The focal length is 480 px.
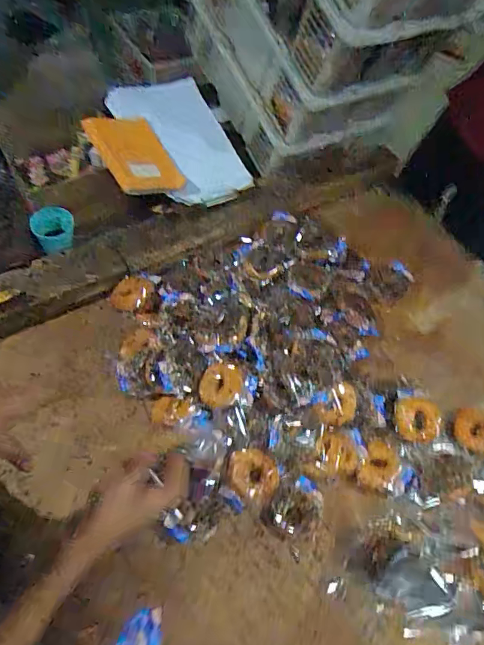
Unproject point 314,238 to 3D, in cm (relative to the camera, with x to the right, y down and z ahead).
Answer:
(16.4, -19.1, 108.9)

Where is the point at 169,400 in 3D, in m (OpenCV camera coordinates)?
(-0.134, 0.143, 0.882)

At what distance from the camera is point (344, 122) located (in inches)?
42.13

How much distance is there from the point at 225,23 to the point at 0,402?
929mm

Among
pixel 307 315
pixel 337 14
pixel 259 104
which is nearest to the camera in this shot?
pixel 337 14

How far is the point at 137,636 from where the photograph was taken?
71.6cm

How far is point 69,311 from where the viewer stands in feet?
3.221

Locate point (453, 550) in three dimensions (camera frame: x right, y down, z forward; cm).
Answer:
(33.0, 35.6, 75.3)

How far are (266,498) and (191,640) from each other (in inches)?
9.39

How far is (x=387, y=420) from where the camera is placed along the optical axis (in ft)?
3.023

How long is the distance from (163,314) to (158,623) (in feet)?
1.737

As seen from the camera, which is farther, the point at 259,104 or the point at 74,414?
the point at 259,104

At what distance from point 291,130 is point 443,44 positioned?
1.147ft

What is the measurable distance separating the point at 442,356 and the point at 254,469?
48.0 centimetres

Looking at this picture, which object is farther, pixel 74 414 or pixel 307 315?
pixel 307 315

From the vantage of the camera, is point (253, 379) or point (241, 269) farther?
point (241, 269)

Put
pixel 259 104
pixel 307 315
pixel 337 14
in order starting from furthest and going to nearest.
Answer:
pixel 259 104 > pixel 307 315 > pixel 337 14

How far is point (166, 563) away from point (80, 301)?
52.4 centimetres

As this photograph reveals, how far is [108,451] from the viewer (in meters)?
0.855

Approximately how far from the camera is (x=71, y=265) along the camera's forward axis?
99.6 centimetres

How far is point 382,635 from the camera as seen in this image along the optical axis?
0.753 m

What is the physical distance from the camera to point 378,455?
0.870 meters

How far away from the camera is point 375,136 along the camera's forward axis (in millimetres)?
1136
